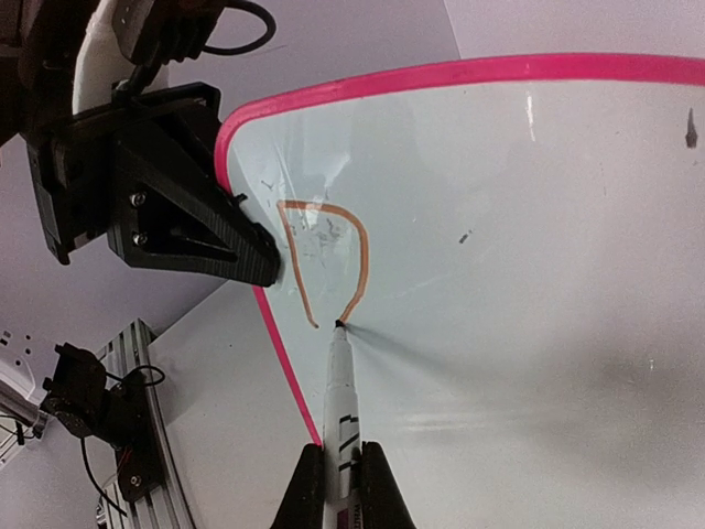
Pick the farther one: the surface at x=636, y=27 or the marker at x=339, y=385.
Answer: the surface at x=636, y=27
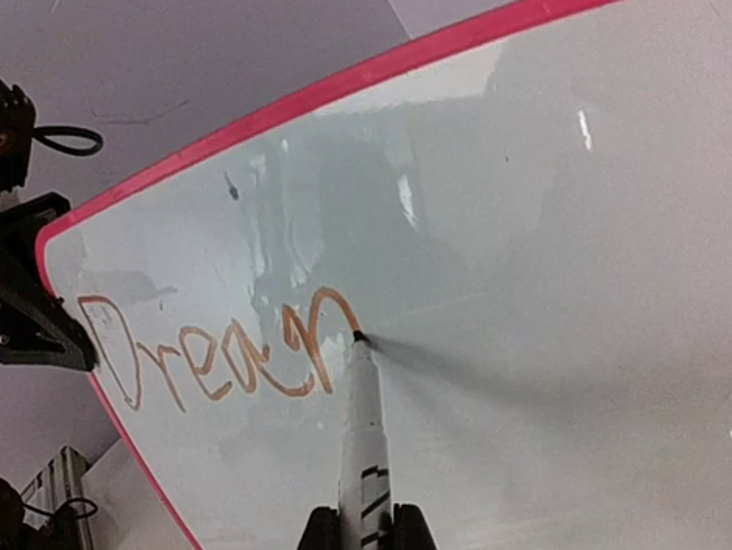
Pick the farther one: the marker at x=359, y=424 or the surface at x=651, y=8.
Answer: the marker at x=359, y=424
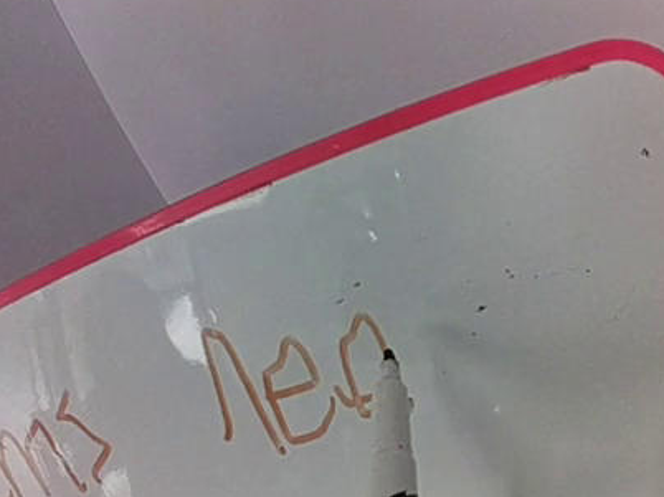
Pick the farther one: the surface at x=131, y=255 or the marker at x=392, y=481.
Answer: the surface at x=131, y=255
